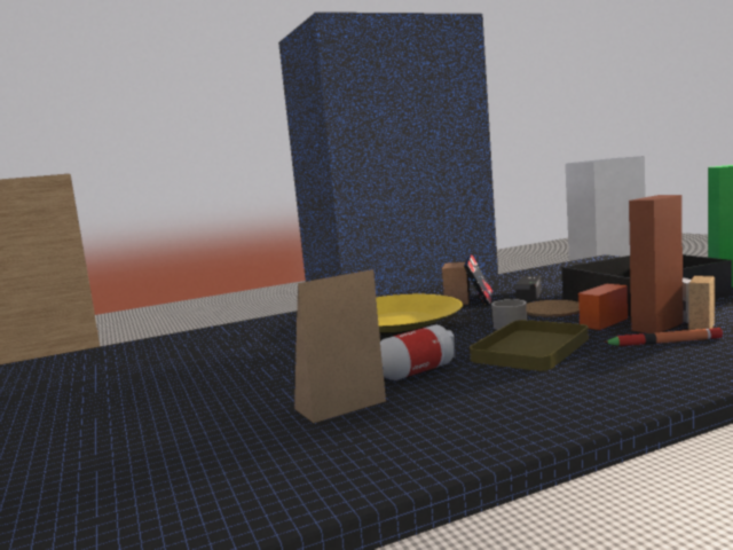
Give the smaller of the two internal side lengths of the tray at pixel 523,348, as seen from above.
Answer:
~103 mm
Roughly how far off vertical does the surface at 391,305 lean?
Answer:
~65 degrees
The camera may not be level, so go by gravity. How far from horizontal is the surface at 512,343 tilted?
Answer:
~0 degrees
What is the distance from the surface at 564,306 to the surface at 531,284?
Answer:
~82 mm
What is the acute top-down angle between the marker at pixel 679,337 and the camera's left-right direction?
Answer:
~2 degrees
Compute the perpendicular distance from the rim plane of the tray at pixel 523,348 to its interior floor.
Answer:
~15 mm
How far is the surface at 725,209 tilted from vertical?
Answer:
~0 degrees
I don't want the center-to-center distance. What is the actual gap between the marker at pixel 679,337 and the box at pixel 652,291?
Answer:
~28 mm
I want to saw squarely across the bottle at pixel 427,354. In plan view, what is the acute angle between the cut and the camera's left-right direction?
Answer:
~57 degrees
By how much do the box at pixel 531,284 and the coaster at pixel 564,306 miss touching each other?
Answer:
~15 mm
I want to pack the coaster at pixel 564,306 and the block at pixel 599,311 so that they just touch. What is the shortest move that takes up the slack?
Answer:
~46 mm
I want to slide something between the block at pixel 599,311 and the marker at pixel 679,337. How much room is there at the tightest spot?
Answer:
~71 mm
